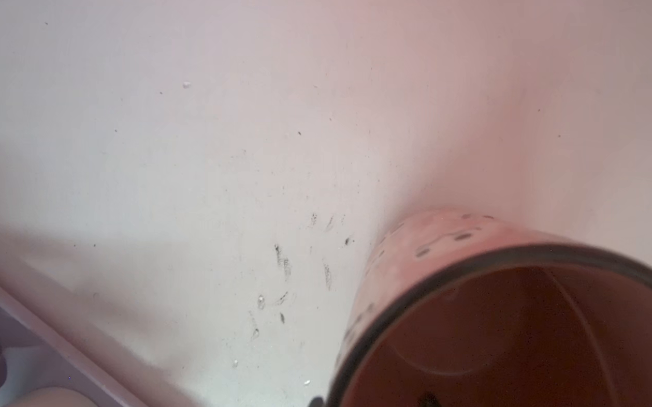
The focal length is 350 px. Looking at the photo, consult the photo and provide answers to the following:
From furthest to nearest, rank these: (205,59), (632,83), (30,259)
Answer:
(30,259) → (205,59) → (632,83)

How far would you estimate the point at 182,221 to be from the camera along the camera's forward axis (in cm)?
21.1

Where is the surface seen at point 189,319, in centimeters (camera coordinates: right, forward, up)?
(-7.7, 20.9, -6.3)

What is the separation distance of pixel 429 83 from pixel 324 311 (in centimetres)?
12.9

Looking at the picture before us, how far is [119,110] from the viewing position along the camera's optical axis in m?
0.221

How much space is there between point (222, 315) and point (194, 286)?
23 millimetres

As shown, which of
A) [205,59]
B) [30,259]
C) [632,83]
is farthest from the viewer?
[30,259]

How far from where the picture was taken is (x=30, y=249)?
0.760 feet

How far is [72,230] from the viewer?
8.89 inches

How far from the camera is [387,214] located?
0.185 meters

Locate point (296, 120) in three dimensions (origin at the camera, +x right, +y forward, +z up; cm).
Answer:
(-1.5, 19.8, 4.3)

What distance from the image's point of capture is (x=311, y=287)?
0.635 feet

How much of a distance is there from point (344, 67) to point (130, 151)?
0.435 feet

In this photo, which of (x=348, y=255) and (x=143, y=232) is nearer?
(x=348, y=255)

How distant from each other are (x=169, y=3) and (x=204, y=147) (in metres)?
0.081

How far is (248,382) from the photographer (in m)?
0.200

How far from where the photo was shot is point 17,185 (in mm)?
235

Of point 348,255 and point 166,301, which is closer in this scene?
point 348,255

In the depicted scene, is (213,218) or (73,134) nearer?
(213,218)

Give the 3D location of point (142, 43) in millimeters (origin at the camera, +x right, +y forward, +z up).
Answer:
(-104, 219, 86)

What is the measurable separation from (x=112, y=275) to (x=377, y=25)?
20.2cm

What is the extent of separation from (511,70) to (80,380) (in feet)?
0.967

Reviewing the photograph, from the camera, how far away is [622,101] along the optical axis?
0.161 metres
